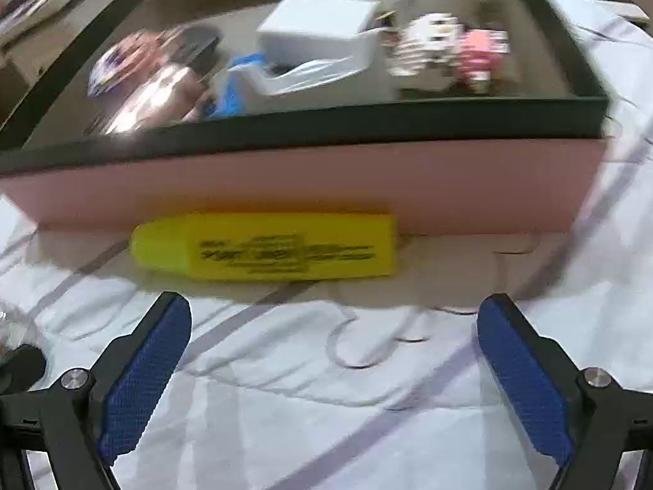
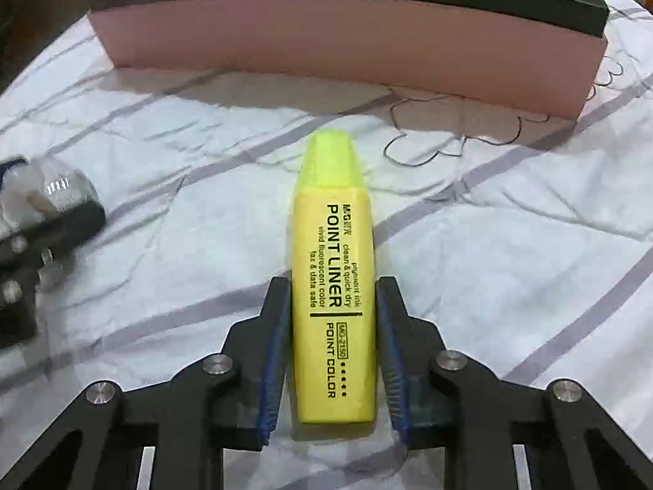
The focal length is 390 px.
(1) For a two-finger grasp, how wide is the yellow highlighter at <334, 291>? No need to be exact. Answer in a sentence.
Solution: Side to side, the width of the yellow highlighter at <334, 291> is about 1 inch.
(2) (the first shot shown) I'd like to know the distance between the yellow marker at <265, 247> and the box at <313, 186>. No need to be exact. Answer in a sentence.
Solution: The Euclidean distance from the yellow marker at <265, 247> to the box at <313, 186> measures 1 inch.
